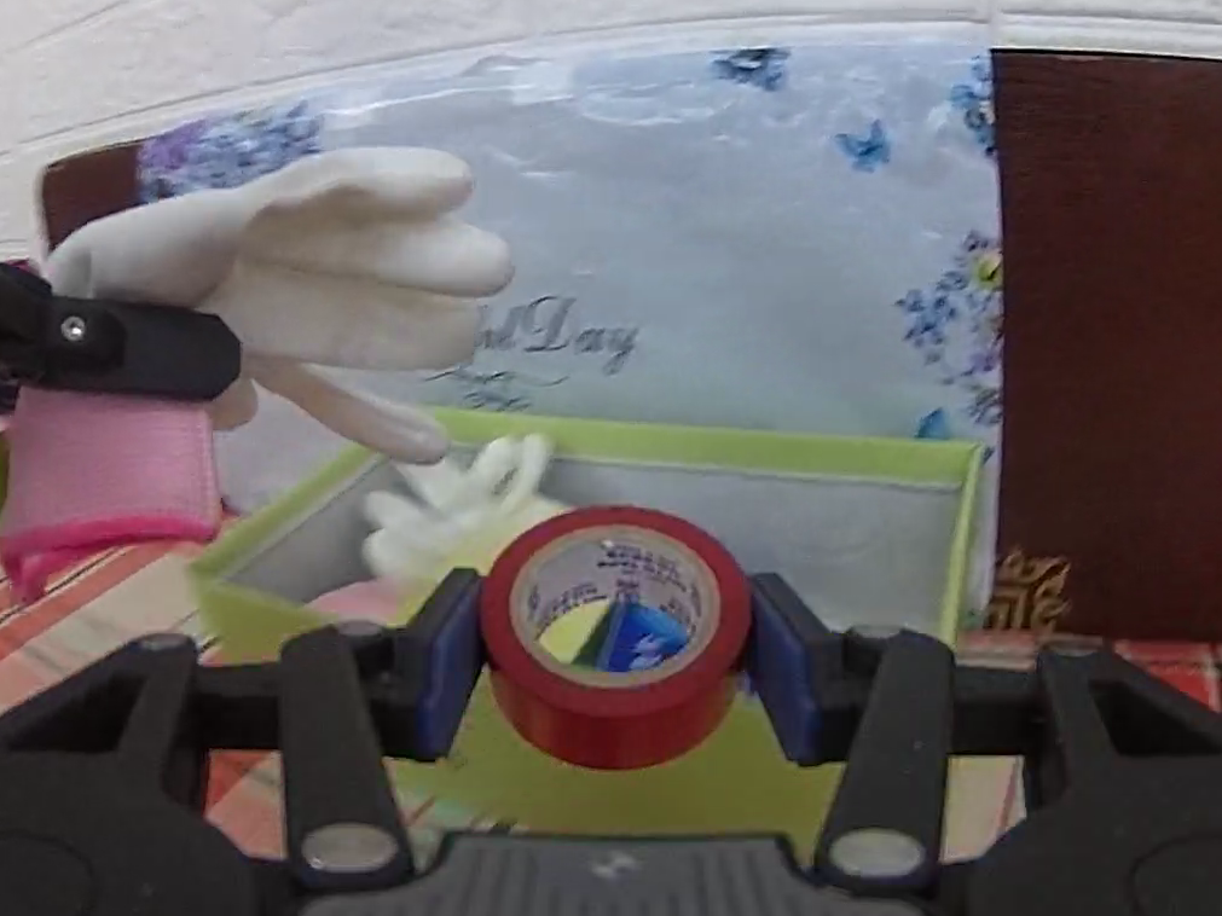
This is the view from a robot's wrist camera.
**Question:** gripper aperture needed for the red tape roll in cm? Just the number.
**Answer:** 3.6

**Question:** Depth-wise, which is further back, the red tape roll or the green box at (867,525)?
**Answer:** green box

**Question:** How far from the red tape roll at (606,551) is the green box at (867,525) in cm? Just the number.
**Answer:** 24.9

